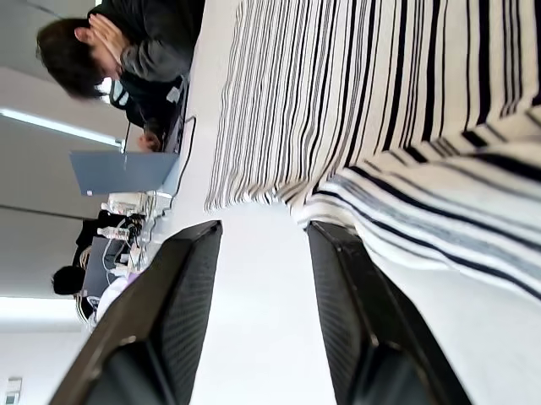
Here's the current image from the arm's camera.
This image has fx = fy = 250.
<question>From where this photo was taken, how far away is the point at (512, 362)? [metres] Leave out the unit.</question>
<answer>0.088</answer>
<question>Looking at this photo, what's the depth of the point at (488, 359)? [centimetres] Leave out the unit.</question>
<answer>9.4</answer>
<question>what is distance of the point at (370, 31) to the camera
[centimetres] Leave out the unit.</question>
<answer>16.3</answer>
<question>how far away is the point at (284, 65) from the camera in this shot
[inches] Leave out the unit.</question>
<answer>10.1</answer>
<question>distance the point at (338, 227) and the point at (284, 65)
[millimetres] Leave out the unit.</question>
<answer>234</answer>
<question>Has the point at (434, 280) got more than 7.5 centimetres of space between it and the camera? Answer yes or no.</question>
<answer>yes</answer>
